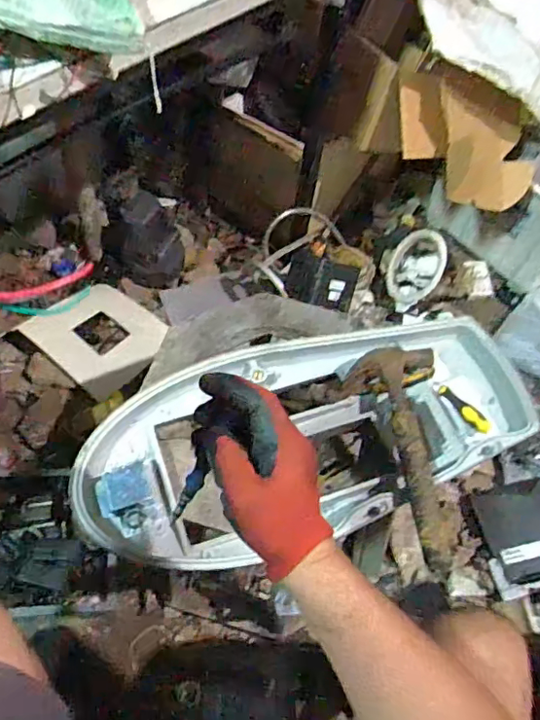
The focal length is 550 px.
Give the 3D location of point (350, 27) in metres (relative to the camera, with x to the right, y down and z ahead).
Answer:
(0.158, -0.652, 1.182)

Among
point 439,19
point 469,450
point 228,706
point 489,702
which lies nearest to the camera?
point 489,702

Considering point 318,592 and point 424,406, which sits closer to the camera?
point 318,592

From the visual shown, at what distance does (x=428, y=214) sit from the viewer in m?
1.494

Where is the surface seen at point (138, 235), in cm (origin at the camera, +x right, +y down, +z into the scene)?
(-30.3, -27.8, 128.9)

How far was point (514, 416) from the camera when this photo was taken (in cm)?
75.4

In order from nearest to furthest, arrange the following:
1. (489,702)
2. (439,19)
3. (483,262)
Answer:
1. (489,702)
2. (439,19)
3. (483,262)

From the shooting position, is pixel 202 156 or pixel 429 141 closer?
pixel 429 141

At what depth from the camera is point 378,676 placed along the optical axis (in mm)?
364

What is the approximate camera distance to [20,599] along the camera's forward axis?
2.728 ft

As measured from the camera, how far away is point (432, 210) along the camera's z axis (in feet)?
4.875

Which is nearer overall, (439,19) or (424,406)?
(424,406)

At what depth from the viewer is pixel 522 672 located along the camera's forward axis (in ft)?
1.443

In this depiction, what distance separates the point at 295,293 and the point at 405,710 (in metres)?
0.891

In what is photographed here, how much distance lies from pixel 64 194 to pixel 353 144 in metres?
0.705

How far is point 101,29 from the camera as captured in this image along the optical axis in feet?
1.801

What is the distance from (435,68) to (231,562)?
95.0 centimetres

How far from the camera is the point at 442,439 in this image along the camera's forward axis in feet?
2.293

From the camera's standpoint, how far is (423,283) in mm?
1353

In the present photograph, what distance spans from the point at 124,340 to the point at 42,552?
0.518 metres

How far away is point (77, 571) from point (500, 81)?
1.132 meters

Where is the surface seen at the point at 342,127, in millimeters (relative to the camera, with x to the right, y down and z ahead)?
(147, -472, 1203)

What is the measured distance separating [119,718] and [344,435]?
2.007ft
